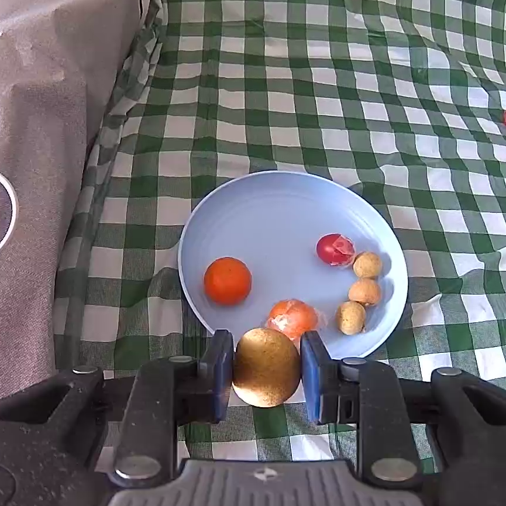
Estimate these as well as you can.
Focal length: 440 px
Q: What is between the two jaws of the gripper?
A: A round, golden-brown object
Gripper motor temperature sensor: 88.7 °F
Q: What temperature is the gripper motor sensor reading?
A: 88.7 °F
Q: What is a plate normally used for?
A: Serving or holding food
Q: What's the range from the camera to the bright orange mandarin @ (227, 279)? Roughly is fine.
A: Roughly 329mm from the viewpoint.
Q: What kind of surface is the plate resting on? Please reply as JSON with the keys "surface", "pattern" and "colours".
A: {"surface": "cloth", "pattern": "checked", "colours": ["green", "white"]}
